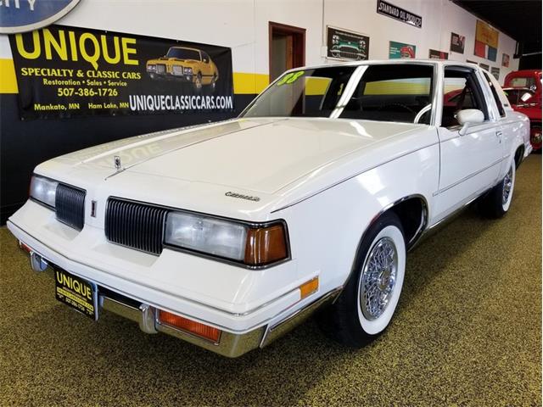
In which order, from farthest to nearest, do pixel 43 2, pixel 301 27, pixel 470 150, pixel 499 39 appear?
pixel 499 39 > pixel 301 27 > pixel 43 2 > pixel 470 150

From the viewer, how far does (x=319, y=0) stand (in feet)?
23.6

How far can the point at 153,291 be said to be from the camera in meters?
1.28

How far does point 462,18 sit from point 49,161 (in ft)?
47.6

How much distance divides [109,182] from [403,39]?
33.2ft

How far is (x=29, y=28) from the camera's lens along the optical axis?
148 inches

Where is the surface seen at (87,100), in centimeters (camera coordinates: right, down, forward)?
(-202, -113, 436)

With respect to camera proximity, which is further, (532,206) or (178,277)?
(532,206)

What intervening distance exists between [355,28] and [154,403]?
8.27m

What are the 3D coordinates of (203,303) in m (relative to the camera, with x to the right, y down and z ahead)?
(-0.20, 0.30, 1.19)

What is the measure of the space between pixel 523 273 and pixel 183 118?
4253 mm

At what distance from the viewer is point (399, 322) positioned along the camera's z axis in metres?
2.13

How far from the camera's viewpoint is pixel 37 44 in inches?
153

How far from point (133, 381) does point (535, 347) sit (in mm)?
1875

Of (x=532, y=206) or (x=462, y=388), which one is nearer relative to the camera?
(x=462, y=388)

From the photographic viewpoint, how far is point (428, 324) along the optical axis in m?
2.10

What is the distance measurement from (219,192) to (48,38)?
3.69m

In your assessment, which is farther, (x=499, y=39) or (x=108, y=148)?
(x=499, y=39)

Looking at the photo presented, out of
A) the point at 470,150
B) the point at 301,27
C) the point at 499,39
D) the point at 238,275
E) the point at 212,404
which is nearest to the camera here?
the point at 238,275

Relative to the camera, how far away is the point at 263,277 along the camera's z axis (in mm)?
1213

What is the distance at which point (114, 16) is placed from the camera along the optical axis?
14.7 feet

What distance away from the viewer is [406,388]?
1641 mm

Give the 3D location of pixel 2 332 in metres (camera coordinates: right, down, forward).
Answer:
(-1.40, 0.67, 2.06)
